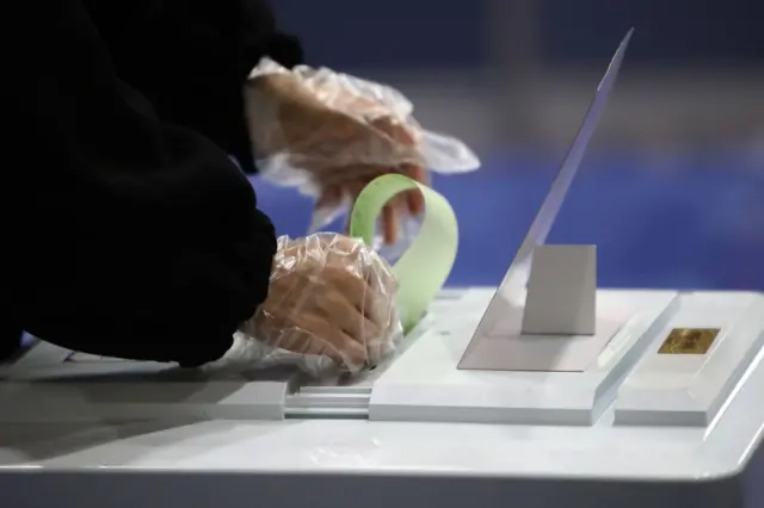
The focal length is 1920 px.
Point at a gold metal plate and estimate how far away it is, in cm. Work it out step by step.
Location: (689, 341)
Endpoints: (658, 349), (718, 334)
Size in pixels = √((718 − 658)² + (349 − 334)²) = 62 px
True size ≈ 4.2 cm
Distance = focal length × true size / size in pixels = 1920 × 4.2 / 62 = 130.1 cm
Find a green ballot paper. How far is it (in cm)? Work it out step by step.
Location: (421, 252)
Endpoints: (388, 174), (431, 302)
Size in pixels = √((431 − 388)² + (302 − 174)²) = 135 px
True size ≈ 10.4 cm
Distance = focal length × true size / size in pixels = 1920 × 10.4 / 135 = 147.9 cm
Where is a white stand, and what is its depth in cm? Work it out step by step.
Location: (561, 291)
Endpoints: (554, 334), (571, 246)
Size in pixels = √((571 − 554)² + (334 − 246)²) = 90 px
True size ≈ 6.3 cm
Distance = focal length × true size / size in pixels = 1920 × 6.3 / 90 = 134.4 cm
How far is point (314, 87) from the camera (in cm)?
164.4
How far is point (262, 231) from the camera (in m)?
1.28
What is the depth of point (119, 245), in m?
1.21
